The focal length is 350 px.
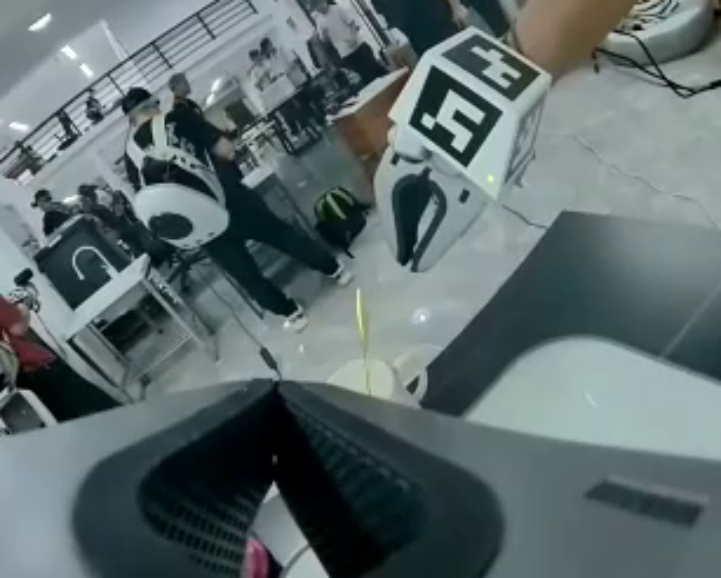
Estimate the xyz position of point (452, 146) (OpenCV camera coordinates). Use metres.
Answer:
(0.062, -0.089, 0.220)

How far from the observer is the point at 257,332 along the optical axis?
224.4cm

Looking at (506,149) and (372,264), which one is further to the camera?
(372,264)

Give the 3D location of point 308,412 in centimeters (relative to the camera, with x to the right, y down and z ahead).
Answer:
(-1.3, 3.4, 9.6)

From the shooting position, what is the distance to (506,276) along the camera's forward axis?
5.128 feet

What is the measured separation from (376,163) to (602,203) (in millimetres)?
1502

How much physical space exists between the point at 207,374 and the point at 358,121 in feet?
6.401

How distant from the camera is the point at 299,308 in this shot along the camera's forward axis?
7.031 ft

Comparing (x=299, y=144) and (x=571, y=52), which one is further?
(x=299, y=144)

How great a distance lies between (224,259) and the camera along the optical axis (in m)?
1.908

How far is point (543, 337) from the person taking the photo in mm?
400

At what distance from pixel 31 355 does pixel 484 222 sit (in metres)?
2.458

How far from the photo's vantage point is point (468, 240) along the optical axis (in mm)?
1877

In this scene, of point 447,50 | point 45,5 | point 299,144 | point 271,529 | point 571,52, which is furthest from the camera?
point 299,144

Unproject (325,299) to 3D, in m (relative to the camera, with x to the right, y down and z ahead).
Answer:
(-0.209, 0.067, 2.162)

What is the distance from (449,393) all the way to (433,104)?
12.42 inches

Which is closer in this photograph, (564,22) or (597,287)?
(564,22)

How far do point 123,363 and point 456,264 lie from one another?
237.7 cm

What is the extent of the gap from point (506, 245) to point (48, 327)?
2734mm

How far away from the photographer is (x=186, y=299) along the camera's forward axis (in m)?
2.535

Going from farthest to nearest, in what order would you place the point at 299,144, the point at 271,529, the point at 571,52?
1. the point at 299,144
2. the point at 271,529
3. the point at 571,52

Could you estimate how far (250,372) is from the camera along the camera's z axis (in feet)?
6.417

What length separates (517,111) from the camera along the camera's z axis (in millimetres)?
179
